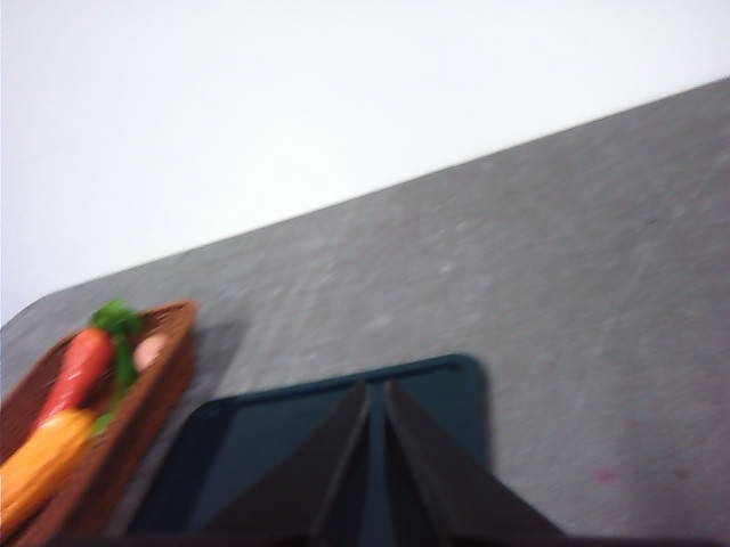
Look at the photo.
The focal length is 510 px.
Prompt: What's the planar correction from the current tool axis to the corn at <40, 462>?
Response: 264 millimeters left, 215 millimeters down

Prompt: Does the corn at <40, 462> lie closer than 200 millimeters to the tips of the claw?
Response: No

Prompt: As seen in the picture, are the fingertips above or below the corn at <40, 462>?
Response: Above

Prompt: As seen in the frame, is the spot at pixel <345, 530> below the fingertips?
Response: Yes

